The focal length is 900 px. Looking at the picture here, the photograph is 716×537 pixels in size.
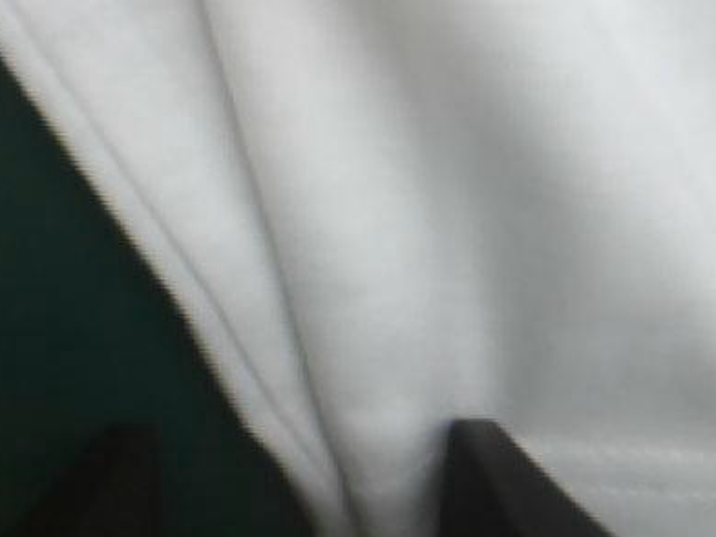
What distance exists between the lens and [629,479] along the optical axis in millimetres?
126

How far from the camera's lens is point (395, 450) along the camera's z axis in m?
0.115

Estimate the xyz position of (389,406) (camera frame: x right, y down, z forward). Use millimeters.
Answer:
(4, 17, 113)

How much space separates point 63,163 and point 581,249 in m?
0.062

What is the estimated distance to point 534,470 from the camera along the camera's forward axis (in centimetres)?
10.3

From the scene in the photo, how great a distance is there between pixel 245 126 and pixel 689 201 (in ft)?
0.179

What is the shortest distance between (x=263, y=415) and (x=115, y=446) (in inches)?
0.72

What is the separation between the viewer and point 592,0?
4.20 inches

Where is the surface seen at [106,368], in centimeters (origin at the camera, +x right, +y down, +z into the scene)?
(-3.0, 1.2, 10.8)

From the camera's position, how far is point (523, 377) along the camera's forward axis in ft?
0.390

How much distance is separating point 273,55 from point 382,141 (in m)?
0.016

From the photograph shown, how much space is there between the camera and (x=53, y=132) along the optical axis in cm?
9.7

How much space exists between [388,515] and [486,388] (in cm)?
2.1

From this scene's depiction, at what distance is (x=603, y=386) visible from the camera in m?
0.120

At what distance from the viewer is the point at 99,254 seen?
103 mm

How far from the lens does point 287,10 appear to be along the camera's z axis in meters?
0.100

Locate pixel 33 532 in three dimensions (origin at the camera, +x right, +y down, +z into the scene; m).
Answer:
(-0.031, 0.025, 0.086)

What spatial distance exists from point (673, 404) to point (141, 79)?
0.080 metres
